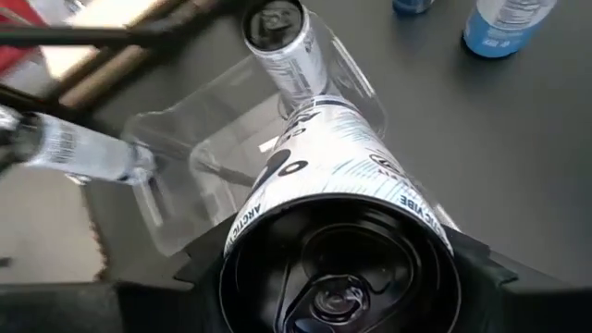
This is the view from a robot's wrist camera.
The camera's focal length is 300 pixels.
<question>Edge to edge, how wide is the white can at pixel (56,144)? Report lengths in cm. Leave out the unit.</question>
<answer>5.5</answer>
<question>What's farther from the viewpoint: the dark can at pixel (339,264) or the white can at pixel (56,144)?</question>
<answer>white can</answer>
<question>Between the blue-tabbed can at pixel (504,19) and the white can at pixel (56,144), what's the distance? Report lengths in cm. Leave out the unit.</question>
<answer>45.9</answer>
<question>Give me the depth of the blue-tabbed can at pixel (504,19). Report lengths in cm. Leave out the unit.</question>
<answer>28.0</answer>
